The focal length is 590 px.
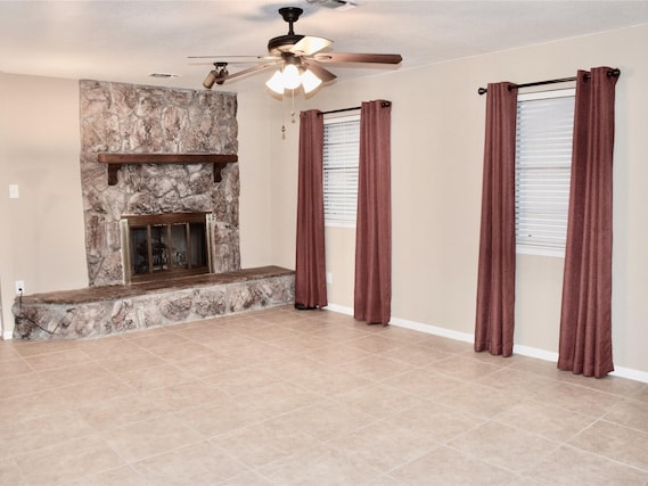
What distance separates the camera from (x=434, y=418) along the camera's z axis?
139 inches

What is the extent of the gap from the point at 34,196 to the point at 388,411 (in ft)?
12.9

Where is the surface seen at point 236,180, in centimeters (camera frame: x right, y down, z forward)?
(-102, -73, 685)

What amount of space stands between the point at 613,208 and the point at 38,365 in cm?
440

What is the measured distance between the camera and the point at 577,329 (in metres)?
4.23

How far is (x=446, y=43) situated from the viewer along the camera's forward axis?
441cm

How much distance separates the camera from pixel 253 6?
11.0 ft

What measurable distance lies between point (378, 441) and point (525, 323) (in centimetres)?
200

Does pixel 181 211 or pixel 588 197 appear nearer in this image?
pixel 588 197

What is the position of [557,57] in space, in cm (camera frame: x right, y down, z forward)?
(171, -136, 436)

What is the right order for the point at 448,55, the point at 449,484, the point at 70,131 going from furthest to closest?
1. the point at 70,131
2. the point at 448,55
3. the point at 449,484

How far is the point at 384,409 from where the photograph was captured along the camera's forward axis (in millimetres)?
3681

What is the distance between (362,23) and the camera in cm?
377

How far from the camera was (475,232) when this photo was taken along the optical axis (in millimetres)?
4988

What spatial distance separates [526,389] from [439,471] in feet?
4.44

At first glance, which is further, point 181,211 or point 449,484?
point 181,211

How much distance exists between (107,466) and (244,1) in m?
2.56

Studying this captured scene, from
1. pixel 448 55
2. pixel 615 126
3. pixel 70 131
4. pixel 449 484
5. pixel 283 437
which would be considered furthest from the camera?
pixel 70 131

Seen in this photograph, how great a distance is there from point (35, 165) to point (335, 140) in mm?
2933

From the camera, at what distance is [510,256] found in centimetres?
462

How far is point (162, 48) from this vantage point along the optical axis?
440 centimetres

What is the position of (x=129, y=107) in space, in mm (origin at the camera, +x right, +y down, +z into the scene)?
(-1979, -1377, 5999)

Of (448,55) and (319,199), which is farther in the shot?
(319,199)
